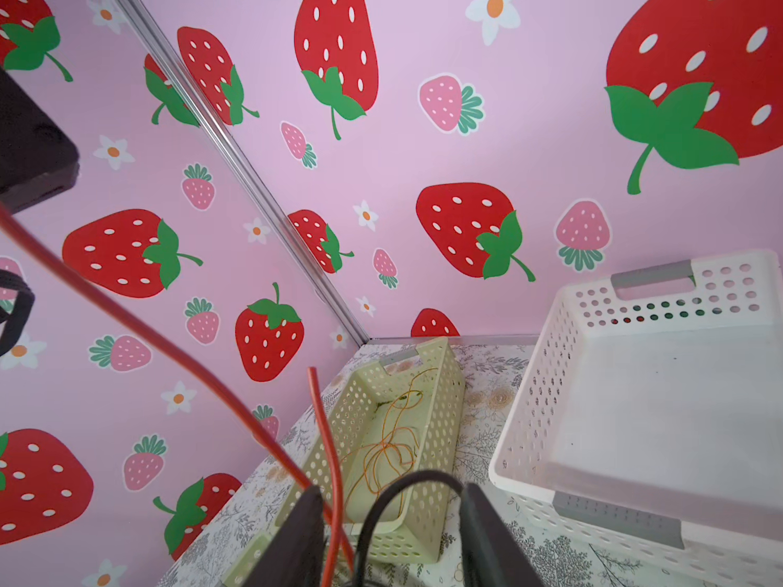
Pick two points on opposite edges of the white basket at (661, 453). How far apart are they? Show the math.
Physical span ≈ 29.8 cm
Edge pixels: (651, 562), (749, 251)
Apparent span = √((749 − 651)² + (562 − 251)²) = 326 px
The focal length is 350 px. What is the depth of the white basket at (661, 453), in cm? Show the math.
Distance from the camera = focal length × physical span / apparent span = 350 × 29.8 / 326 = 32.0 cm
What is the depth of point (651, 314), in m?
0.436
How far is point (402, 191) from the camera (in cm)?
60.5
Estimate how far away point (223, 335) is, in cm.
79.5
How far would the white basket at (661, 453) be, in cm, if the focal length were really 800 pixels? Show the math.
Distance from the camera = focal length × physical span / apparent span = 800 × 29.8 / 326 = 73.1 cm
